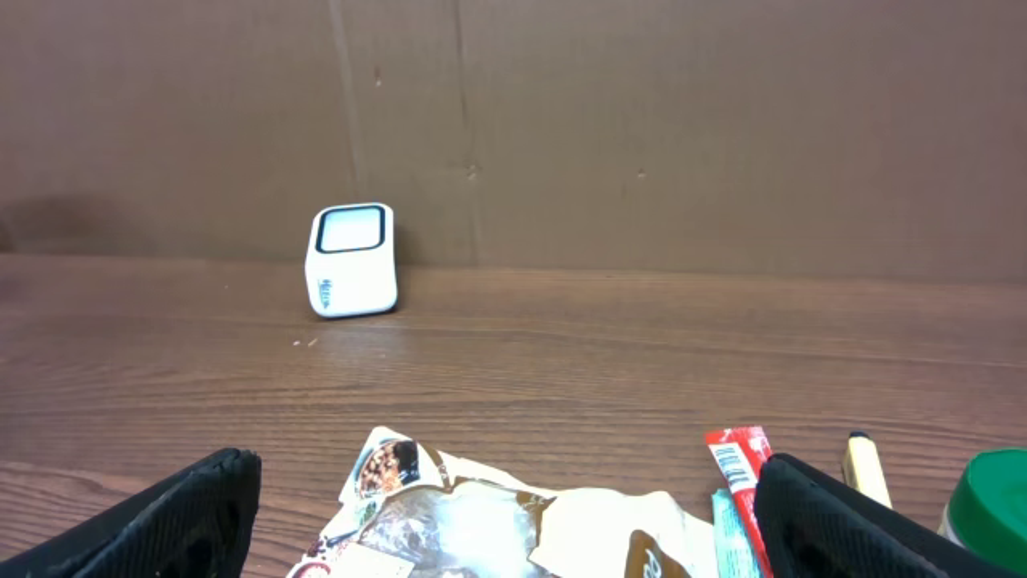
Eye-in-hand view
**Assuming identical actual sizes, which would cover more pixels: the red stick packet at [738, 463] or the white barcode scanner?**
The red stick packet.

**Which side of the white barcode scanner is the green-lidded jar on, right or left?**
Right.

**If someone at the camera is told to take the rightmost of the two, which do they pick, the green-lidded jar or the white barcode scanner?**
The green-lidded jar.

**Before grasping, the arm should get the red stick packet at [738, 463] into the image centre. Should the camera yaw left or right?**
Right.

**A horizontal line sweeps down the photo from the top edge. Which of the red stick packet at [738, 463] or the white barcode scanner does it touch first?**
The white barcode scanner.

